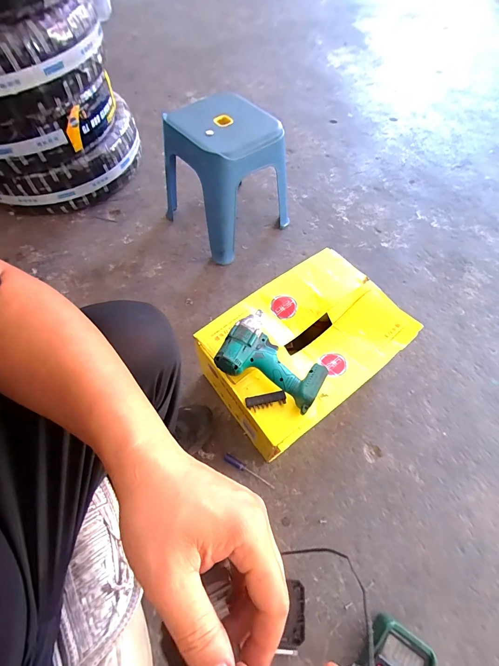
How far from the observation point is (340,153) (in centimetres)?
127.6

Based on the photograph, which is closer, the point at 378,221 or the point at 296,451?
the point at 296,451

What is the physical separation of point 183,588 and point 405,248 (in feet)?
3.646

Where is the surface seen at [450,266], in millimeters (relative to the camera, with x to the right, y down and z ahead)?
(638, -212, 1002)

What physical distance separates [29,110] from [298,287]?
886mm

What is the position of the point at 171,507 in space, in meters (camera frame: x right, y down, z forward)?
(-0.045, 0.101, 0.183)

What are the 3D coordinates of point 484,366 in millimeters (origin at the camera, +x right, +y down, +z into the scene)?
(640, 91, 859)

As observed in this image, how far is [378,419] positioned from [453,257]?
62.3 centimetres

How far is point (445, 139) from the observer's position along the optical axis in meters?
1.321

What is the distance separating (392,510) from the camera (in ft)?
2.199

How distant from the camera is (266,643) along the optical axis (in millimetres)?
175

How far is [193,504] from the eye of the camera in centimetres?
18.5

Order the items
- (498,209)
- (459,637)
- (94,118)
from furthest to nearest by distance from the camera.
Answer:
1. (498,209)
2. (94,118)
3. (459,637)

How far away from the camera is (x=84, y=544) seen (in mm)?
437

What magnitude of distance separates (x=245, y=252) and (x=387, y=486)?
73.5 cm

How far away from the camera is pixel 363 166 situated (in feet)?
4.037

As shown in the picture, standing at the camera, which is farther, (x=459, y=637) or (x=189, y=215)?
(x=189, y=215)

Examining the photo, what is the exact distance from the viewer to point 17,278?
27.8 cm

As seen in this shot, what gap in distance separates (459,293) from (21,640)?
1.143 meters

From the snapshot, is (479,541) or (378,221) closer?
(479,541)

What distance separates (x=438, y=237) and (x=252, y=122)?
27.92 inches

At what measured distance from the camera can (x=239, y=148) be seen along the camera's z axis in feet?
2.580

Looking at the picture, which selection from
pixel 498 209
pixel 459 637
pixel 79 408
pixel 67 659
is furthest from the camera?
pixel 498 209
